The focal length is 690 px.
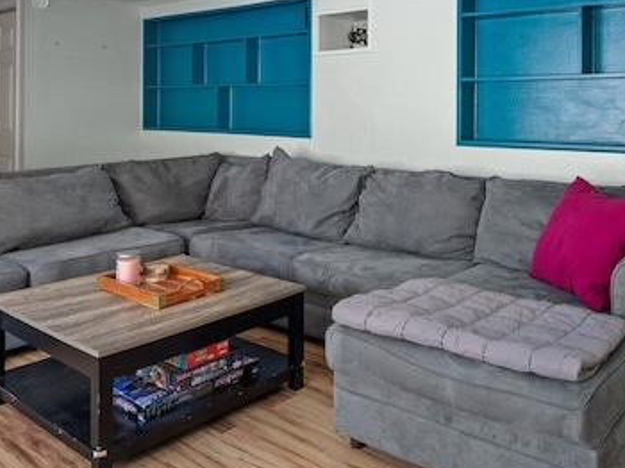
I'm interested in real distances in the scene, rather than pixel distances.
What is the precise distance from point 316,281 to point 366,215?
0.62 meters

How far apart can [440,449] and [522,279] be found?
3.74 feet

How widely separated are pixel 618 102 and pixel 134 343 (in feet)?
8.93

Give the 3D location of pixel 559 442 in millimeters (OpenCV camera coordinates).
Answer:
(708, 597, 1908)

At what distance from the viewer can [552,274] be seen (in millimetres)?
2856

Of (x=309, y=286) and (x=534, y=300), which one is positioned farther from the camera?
(x=309, y=286)

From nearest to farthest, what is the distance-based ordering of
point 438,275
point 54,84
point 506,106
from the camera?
point 438,275 < point 506,106 < point 54,84

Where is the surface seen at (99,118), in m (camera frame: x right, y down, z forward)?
(-1.86, -1.01, 6.41)

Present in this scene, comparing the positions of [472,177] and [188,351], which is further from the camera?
[472,177]

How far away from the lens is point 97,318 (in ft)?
8.67

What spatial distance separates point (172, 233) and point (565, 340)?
113 inches

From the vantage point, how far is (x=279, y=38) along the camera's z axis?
5450 millimetres

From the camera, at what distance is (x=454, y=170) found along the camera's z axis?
424cm

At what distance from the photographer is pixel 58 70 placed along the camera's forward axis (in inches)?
240

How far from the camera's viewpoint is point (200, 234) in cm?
431

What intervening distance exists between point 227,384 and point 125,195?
7.04 feet

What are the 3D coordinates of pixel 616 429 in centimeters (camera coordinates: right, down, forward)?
(90, 58, 194)

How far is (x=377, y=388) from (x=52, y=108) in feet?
15.4

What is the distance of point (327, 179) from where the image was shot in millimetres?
4308

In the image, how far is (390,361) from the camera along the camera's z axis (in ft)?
7.49

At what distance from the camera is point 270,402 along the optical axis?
3.01 metres

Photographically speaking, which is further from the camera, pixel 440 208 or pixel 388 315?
pixel 440 208

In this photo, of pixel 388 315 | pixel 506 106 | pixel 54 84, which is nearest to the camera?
pixel 388 315
